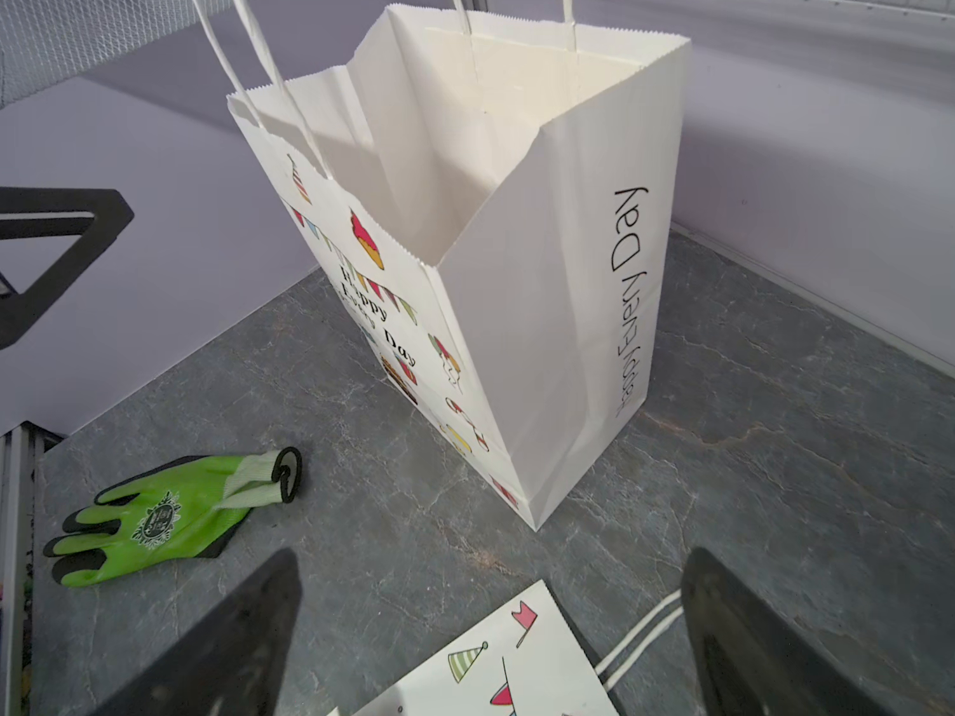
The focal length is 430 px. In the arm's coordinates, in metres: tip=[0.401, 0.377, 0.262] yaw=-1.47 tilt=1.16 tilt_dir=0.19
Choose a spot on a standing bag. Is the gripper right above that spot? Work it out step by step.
Standing bag: pixel (501, 262)
Where the gripper would land: (562, 668)
Gap right in the picture: about 0.004 m
Gap up in the picture: about 0.098 m
Picture right, in the arm's axes = (cos(yaw), sin(yaw)) = (cos(-1.47), sin(-1.47)) = (0.101, -0.995)
Picture up, in the arm's axes = (-sin(yaw), cos(yaw)) = (0.995, 0.101)
Move = gap right * picture right + gap up * picture up = 0.004 * (0.101, -0.995) + 0.098 * (0.995, 0.101) = (0.098, 0.006) m
New position = tip + move = (0.401, 0.377) + (0.098, 0.006) = (0.499, 0.383) m
Distance to move = sqrt(0.098^2 + 0.006^2) = 0.098 m
Lined up (within 0.02 m)? 0.098 >= 0.02, so no
